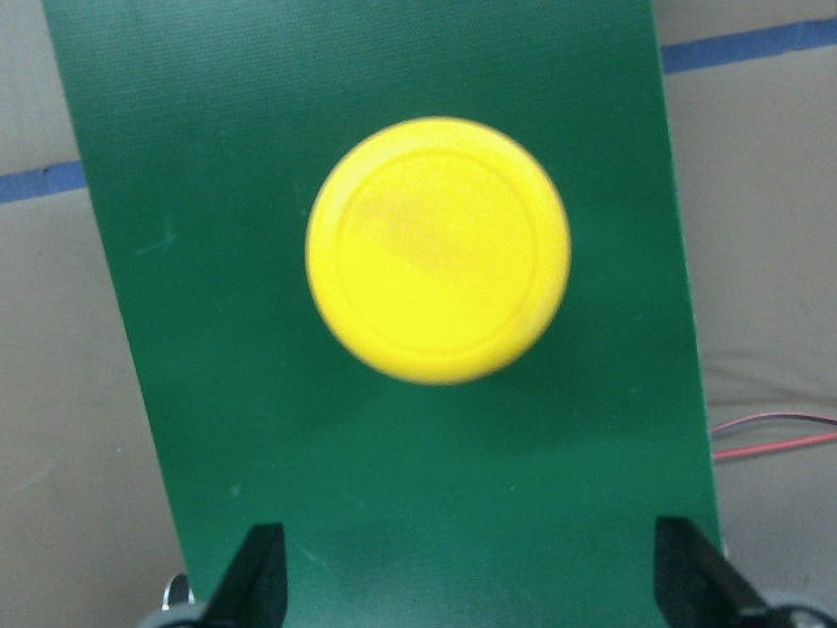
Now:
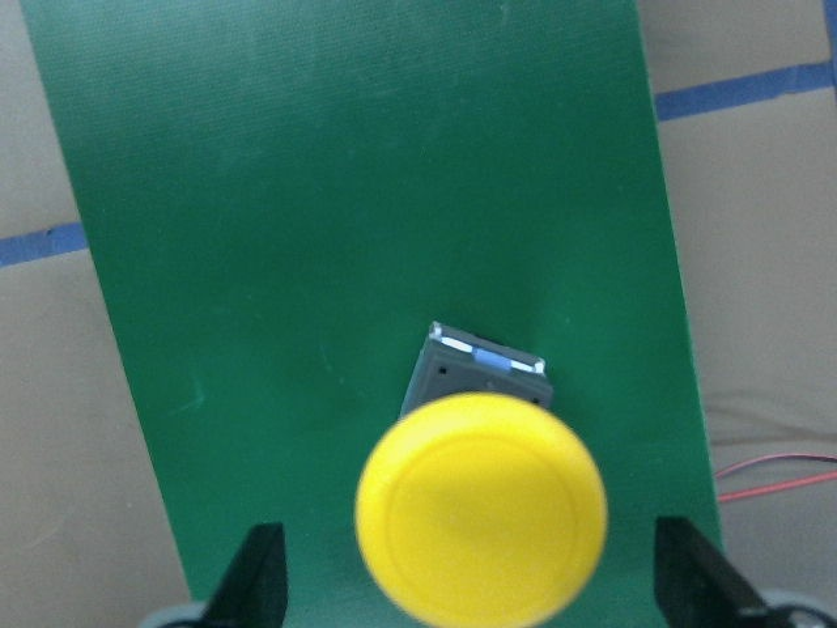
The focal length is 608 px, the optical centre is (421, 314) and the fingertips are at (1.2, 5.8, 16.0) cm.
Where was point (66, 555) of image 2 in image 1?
[53, 501]
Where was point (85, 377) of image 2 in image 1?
[79, 318]
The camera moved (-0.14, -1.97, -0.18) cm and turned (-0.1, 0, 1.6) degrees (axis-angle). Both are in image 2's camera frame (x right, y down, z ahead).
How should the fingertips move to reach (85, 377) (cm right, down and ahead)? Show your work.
Match in image 1: (79, 318)
Lens distortion: small
Without the rotation = (79, 318) rotated by (0.1, 0, -1.6) degrees = (79, 326)
Shift in y = 326 - 377 = -51 px
Pixels from centre = 326 - 314 = 12 px
Depth = (focal length * move down - pixels from centre * move ahead) / shift = (608 * (-1.97) - 12 * (-0.18)) / (-51) = (-1197.76 - (-2.16)) / (-51) = -1195.6 / (-51) = 23.4 cm
Right of the camera = (x - centre x) * depth / focal length = (85 - 421) * 23.4 / 608 = -12.9 cm
Down from the camera = (y - centre y) * depth / focal length = (377 - 314) * 23.4 / 608 = 2.4 cm
Offset = (right, down, depth) - fingertips = (-12.9, 2.4, 23.4) - (1.2, 5.8, 16.0) = (-14.1, -3.4, 7.4) cm
Between the fingers? no
